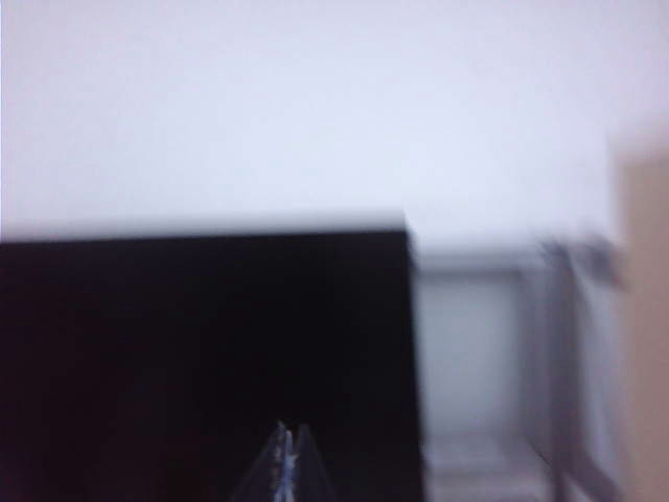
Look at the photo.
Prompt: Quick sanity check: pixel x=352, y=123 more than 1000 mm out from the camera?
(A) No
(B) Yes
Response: A

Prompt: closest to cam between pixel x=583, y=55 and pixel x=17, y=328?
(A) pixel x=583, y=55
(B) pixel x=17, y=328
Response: B

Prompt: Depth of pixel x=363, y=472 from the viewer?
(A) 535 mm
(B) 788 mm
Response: A

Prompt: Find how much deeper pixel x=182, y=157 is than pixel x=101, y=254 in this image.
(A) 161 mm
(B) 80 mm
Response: A

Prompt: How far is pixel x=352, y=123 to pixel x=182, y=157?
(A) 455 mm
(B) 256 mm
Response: B

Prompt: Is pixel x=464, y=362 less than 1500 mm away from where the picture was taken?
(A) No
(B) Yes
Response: B

